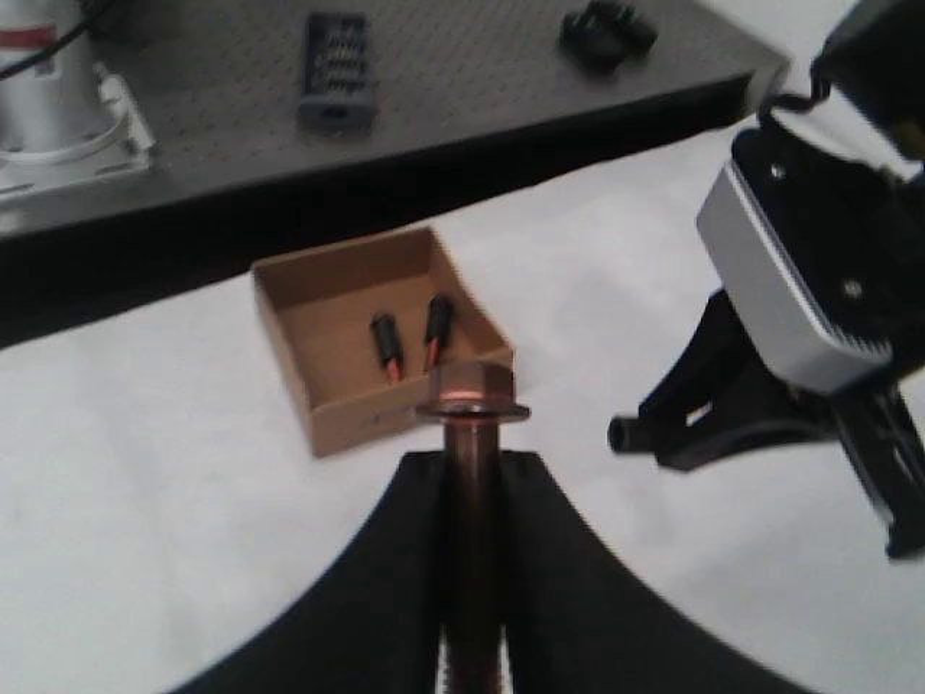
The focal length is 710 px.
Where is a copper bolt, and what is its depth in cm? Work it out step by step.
Location: (470, 401)
Edge pixels: (467, 363), (499, 645)
Size in pixels = √((499 - 467)² + (645 - 363)²) = 284 px
Real size ≈ 4.2 cm
Distance from the camera = focal length · real size / size in pixels = 710 · 4.2 / 284 = 10.5 cm
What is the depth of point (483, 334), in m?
0.542
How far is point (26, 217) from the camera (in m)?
0.540
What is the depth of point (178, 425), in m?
0.490
